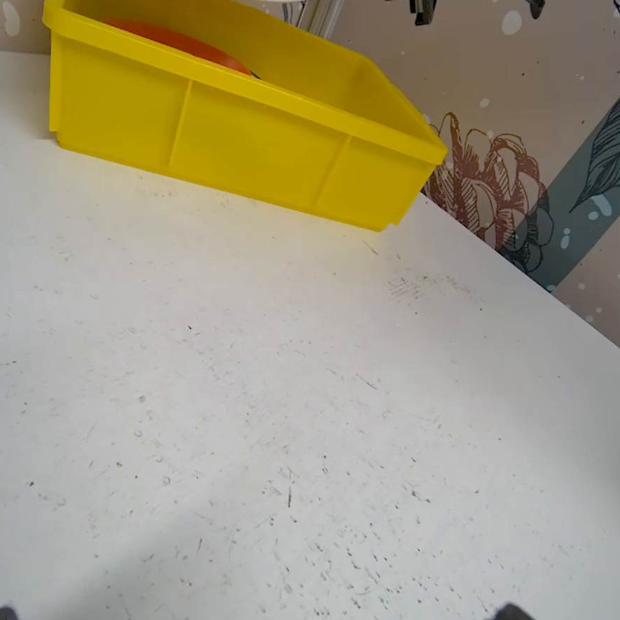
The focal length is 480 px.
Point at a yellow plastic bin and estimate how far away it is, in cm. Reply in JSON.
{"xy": [239, 134], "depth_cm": 41.2}
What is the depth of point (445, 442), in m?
0.335
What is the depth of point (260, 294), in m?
0.371
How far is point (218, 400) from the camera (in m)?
0.285
